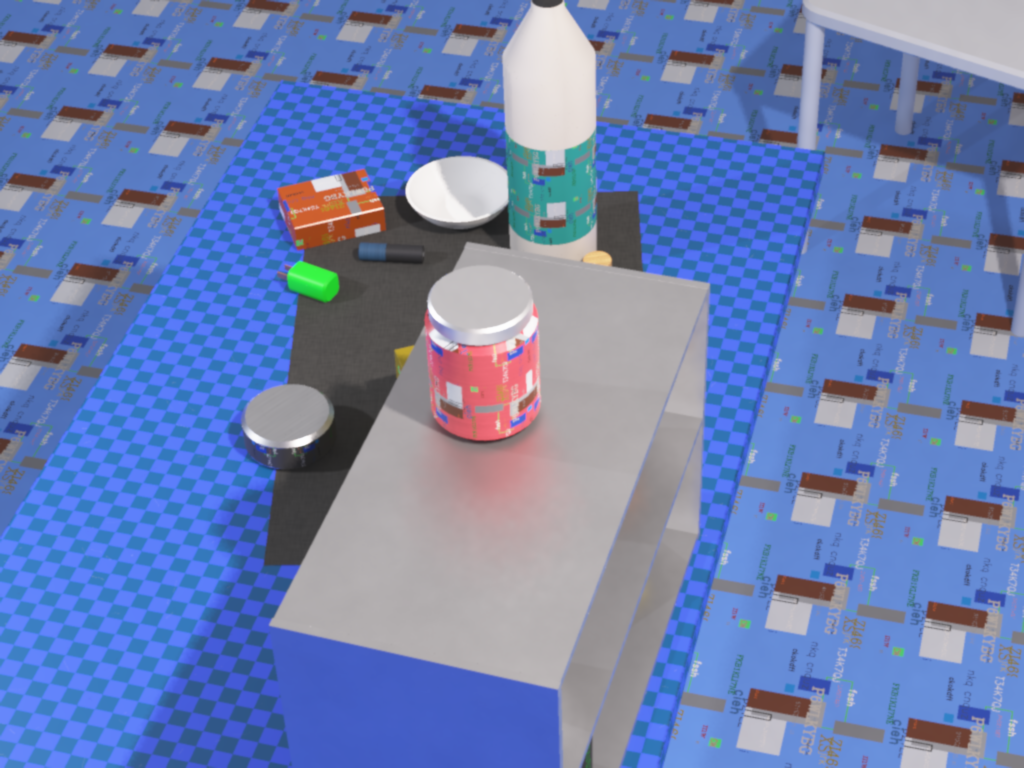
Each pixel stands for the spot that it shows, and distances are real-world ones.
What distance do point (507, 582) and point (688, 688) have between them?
4.366ft

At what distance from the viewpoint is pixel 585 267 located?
1668mm

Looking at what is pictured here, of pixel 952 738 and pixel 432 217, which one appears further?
pixel 952 738

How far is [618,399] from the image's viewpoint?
1.554 meters

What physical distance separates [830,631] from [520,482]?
4.487ft

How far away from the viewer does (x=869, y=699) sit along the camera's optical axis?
2.685 meters

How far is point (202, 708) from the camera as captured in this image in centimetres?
171.5

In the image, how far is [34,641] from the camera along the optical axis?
69.83 inches

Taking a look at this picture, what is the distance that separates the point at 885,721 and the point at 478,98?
1.496m

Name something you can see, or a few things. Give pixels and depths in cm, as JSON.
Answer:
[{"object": "can", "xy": [288, 426], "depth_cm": 190.7}, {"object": "jar", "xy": [483, 352], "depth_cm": 146.3}]

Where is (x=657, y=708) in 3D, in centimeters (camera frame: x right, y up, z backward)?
(11.8, -26.2, -170.0)

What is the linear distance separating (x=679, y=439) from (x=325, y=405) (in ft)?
1.220

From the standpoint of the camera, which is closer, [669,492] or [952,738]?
[669,492]

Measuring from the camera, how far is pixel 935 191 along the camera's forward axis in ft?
11.363

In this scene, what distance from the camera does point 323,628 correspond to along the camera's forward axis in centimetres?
139.8

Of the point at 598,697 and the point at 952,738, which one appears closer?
the point at 598,697

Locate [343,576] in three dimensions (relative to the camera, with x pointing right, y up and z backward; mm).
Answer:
(-115, -131, -1432)

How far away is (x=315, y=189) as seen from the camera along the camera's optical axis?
217.9cm
